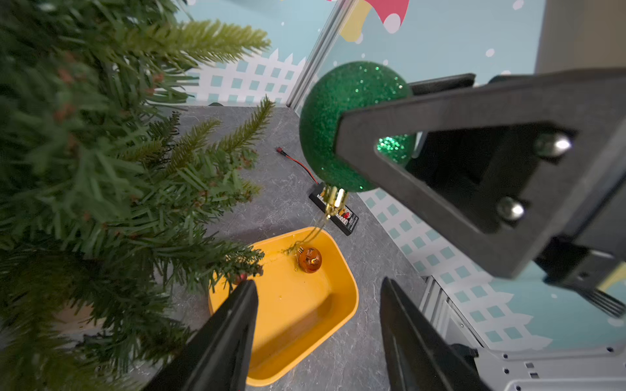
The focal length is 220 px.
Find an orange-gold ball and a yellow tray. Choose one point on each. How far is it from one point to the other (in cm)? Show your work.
Orange-gold ball: pixel (310, 259), depth ≈ 42.7 cm
Yellow tray: pixel (349, 305), depth ≈ 39.4 cm
Difference in the image plane ≈ 9.8 cm
Depth difference = 42.7 − 39.4 = 3.3 cm
Total distance = √(difference in the image plane² + depth difference²) = √(9.8² + 3.3²) = 10.3 cm
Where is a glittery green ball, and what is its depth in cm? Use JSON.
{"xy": [335, 111], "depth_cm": 8.9}
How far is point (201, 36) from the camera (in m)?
0.095
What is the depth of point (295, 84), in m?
0.776
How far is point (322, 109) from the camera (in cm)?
9.1
